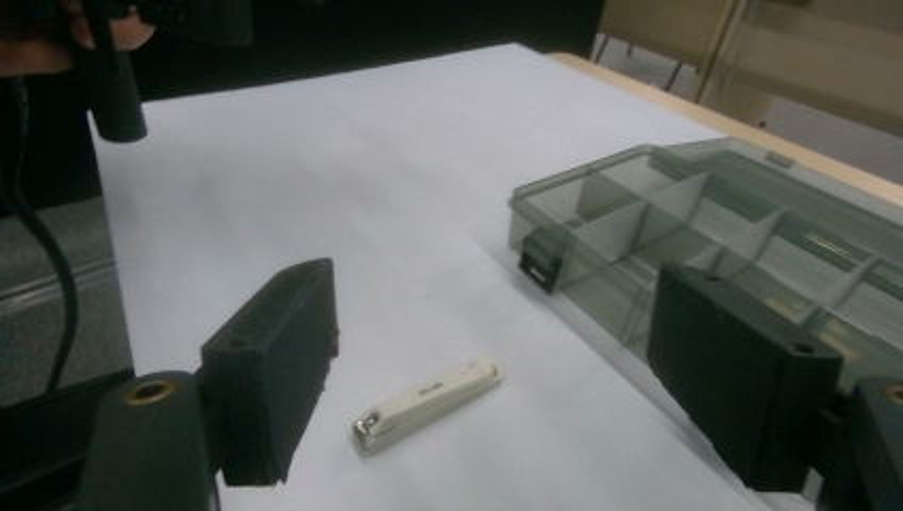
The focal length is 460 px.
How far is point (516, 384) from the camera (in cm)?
21.8
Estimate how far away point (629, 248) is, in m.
0.287
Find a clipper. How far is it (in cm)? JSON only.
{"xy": [427, 403], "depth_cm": 19.9}
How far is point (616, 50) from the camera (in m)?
2.683
